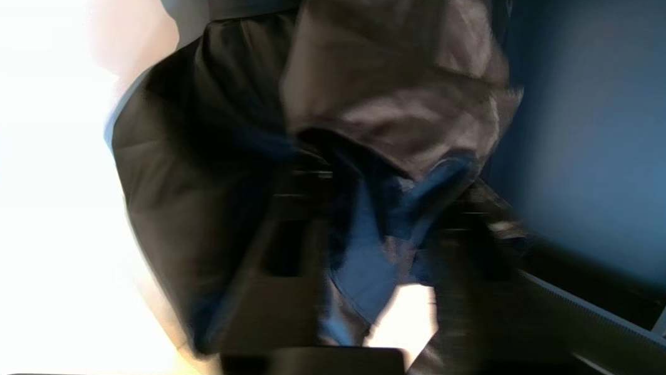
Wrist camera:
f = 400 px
Q1. how far the point at x=136, y=342 from the point at x=638, y=58
1. 9.8 cm
2. 48.6 cm
3. 16.7 cm
4. 28.5 cm
A1. 2

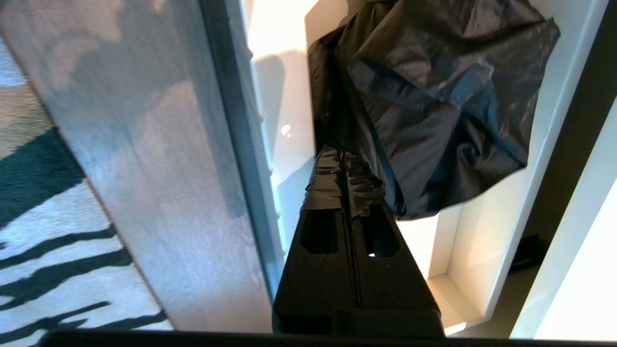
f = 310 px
Q2. how far the bunchy fabric at x=434, y=96 from the point at x=244, y=252
1. 85.7 cm
2. 60.1 cm
A2. 2

